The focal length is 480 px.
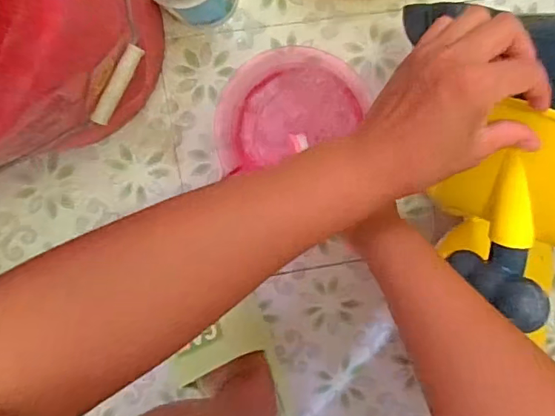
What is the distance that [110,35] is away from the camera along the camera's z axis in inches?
16.21

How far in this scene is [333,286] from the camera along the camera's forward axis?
607 mm

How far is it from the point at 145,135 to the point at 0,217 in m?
0.179

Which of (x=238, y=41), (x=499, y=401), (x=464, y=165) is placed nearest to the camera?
(x=499, y=401)

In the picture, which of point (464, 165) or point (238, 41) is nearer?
point (464, 165)

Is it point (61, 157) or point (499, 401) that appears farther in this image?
point (61, 157)

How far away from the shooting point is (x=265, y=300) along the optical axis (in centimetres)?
61.9

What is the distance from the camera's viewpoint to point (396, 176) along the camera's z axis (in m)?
0.253

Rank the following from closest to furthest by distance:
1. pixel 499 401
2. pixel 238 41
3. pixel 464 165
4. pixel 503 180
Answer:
pixel 499 401 → pixel 464 165 → pixel 503 180 → pixel 238 41

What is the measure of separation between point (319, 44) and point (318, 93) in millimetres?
81

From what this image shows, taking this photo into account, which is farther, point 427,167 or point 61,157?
point 61,157

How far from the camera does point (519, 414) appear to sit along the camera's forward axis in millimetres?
224

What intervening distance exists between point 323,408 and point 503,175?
42.6 cm

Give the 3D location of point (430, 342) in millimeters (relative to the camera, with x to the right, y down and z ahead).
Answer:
(88, 76, 267)

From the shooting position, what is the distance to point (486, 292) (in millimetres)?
333

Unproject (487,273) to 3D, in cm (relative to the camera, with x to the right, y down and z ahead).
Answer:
(15.8, 4.9, 34.1)

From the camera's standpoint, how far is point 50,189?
23.96 inches

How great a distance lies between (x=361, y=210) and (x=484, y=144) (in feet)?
0.278

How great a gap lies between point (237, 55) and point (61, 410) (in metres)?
0.431

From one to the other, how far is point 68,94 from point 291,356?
15.91 inches

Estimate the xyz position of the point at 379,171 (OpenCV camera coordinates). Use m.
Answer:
(0.057, -0.020, 0.253)

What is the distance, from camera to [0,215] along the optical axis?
0.607 m

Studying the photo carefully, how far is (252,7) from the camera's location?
0.566 meters
